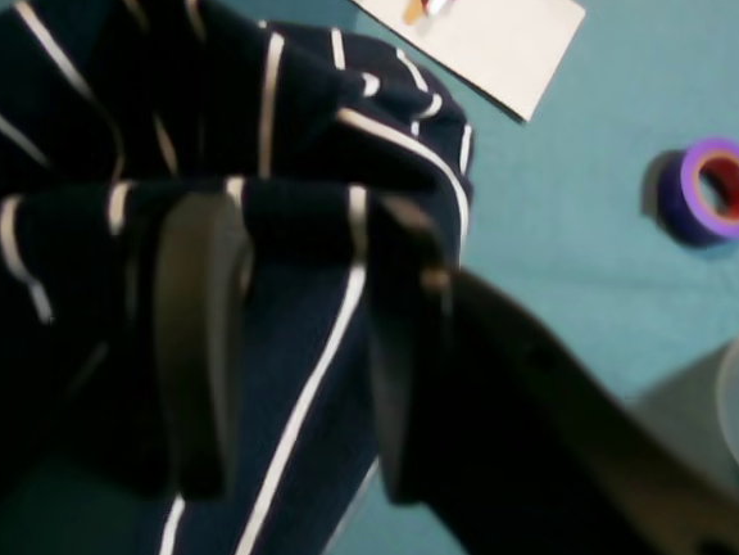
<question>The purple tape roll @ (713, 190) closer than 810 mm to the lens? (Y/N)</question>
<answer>Y</answer>
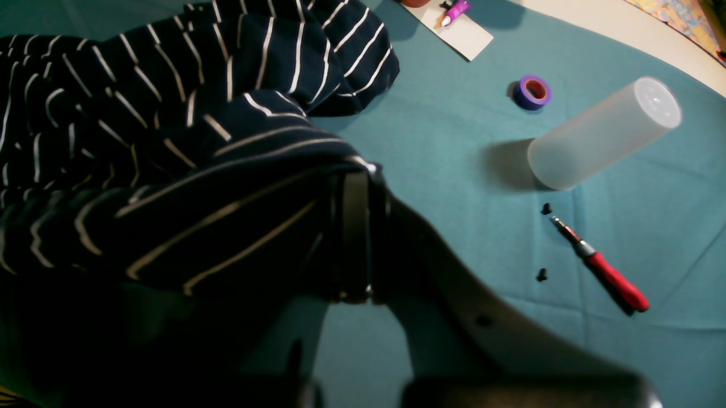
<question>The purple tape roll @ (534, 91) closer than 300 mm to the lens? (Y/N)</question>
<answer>N</answer>
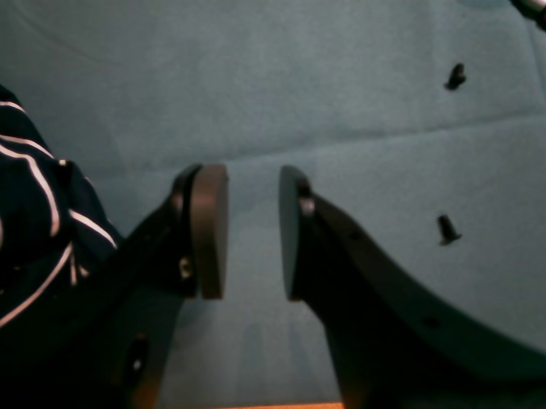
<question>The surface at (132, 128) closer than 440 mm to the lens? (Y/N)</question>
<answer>Y</answer>
